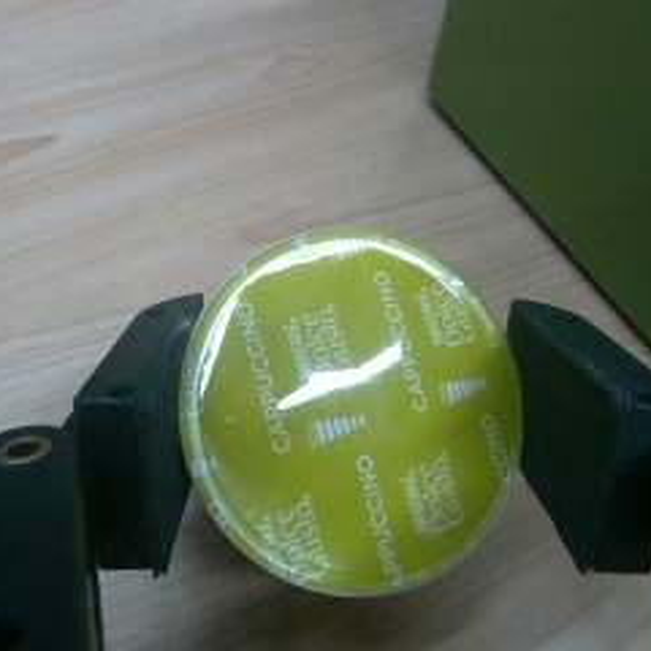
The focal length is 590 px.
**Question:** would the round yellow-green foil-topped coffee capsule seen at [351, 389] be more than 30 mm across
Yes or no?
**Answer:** Yes.

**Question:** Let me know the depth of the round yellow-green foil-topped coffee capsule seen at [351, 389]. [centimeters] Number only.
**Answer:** 8.7

